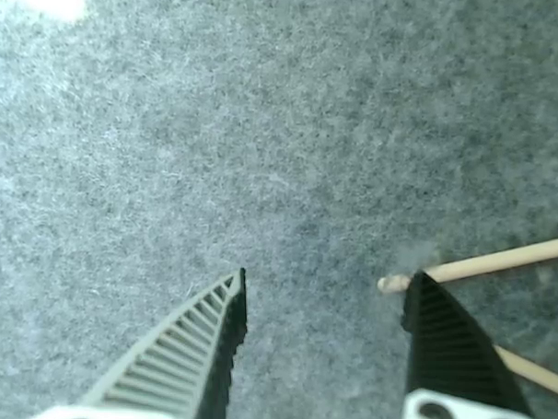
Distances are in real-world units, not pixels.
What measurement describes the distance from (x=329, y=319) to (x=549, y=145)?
0.097 metres

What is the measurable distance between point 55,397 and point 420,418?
152 millimetres

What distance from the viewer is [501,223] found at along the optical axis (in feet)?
0.478

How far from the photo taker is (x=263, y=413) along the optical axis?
157 mm

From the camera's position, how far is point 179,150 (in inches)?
6.13

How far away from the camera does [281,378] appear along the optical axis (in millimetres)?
156

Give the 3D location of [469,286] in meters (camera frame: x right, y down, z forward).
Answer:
(0.067, 0.027, 0.148)

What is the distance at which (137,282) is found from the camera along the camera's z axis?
160 mm

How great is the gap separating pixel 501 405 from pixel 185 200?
11.7 cm

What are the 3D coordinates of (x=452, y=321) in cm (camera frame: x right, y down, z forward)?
(4.3, 2.8, 10.2)

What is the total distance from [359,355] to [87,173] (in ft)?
0.403

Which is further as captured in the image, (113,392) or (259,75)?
(259,75)

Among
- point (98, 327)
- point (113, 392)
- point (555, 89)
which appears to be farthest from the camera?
point (98, 327)

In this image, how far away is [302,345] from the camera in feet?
0.507

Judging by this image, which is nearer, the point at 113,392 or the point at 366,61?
the point at 113,392

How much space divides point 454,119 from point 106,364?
15.9 cm

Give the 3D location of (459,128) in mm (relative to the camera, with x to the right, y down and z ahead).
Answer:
(63, -28, 145)

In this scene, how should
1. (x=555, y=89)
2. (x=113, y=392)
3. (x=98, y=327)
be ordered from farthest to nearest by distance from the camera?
(x=98, y=327), (x=555, y=89), (x=113, y=392)

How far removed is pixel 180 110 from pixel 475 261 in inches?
4.65

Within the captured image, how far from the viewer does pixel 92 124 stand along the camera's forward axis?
159mm

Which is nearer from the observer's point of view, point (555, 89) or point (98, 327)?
point (555, 89)

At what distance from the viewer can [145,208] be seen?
158 millimetres

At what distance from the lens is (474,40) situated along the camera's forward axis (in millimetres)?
143
